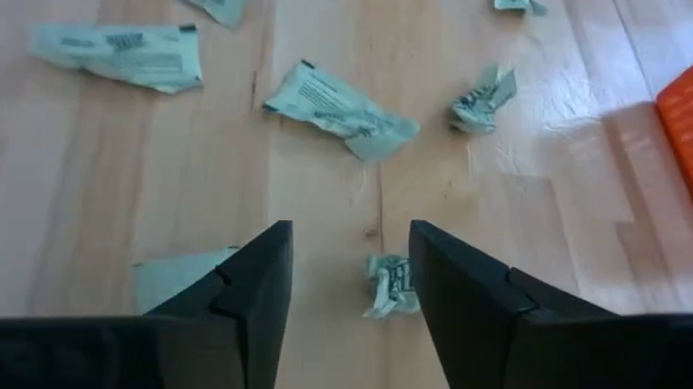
Say the orange basket seen at [679, 100] is blown leftward. Does it drift toward the edge or the middle of the image?
The middle.
Would you disagree or agree that, from the camera's view, the pale green-and-white packet seen at [144, 55] is not on the gripper's right?
Agree.
